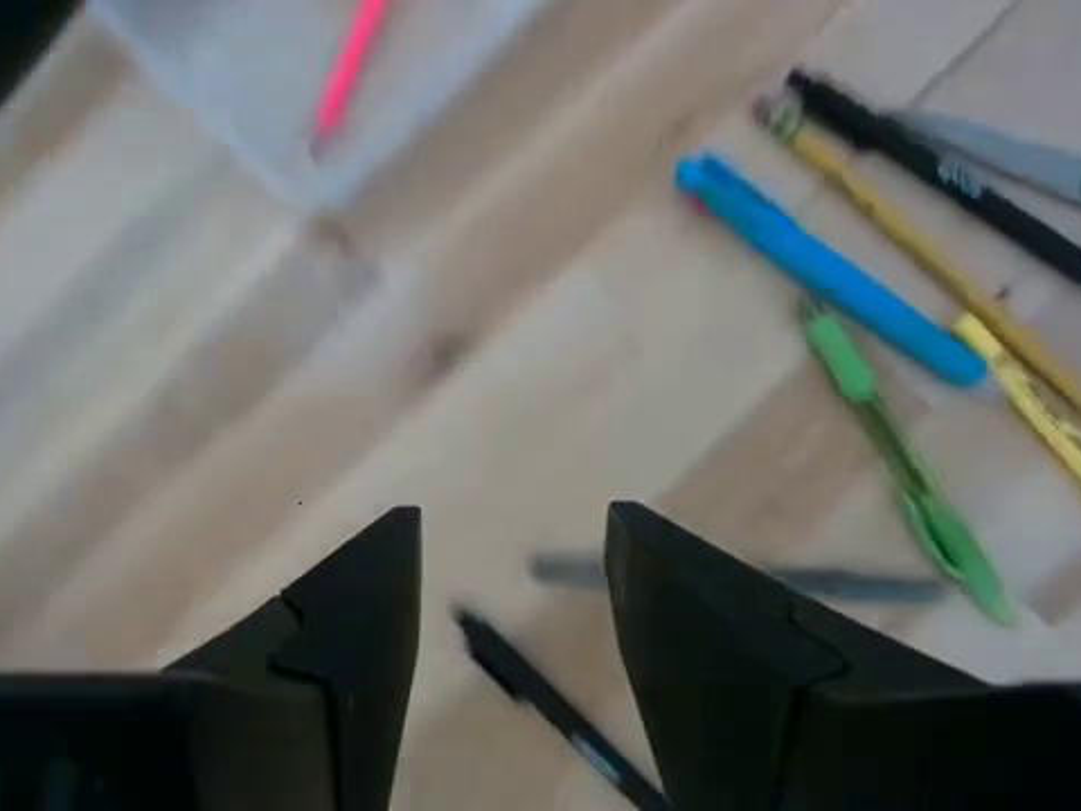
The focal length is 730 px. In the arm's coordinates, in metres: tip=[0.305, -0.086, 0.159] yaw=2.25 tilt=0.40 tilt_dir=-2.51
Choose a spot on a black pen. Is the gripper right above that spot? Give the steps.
Black pen: pixel (541, 692)
Going straight down, the gripper lands at: (471, 484)
Offset right in the picture ≈ 0.026 m
Offset up in the picture ≈ -0.079 m
Picture right, in the arm's axes = (cos(yaw), sin(yaw)) = (cos(2.25), sin(2.25)) = (-0.628, 0.778)
Picture up, in the arm's axes = (-sin(yaw), cos(yaw)) = (-0.778, -0.628)
Move = offset right · picture right + offset up · picture up = 0.026 · (-0.628, 0.778) + (-0.079) · (-0.778, -0.628) = (0.045, 0.070) m
Goal = tip + move = (0.305, -0.086) + (0.045, 0.070) = (0.350, -0.016) m
Length of the move = √(0.045² + 0.070²) = 0.083 m
Lined up (within 0.02 m)? 0.083 ≥ 0.02, so no
